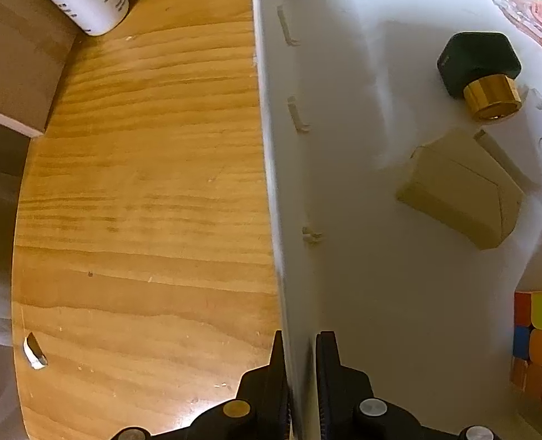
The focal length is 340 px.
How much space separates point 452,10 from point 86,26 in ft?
0.98

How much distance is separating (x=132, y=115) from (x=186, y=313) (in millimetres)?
159

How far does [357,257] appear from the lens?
0.551 ft

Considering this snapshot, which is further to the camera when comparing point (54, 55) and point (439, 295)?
point (54, 55)

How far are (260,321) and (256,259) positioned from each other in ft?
0.13

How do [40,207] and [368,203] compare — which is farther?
[40,207]

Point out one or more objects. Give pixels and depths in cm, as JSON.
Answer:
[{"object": "tan wooden block", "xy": [460, 189], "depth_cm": 14.7}, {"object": "gold cap", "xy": [493, 98], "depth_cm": 14.4}, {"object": "white plastic bin", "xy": [335, 228], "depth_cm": 17.3}]

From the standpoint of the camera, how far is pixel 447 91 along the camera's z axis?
172 mm

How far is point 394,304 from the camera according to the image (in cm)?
16.0

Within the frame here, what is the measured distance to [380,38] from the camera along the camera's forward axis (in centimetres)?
18.5

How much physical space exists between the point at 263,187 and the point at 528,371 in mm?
193

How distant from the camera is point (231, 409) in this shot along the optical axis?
7.5cm

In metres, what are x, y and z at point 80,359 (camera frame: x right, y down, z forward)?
(-0.160, 0.109, 0.233)

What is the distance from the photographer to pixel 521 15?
163 millimetres

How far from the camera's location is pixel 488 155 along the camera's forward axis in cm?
14.7

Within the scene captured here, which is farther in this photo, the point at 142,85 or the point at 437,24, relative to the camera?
the point at 142,85

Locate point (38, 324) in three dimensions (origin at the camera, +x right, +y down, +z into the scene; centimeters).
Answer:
(-21.2, 8.6, 24.5)

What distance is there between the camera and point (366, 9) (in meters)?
0.19
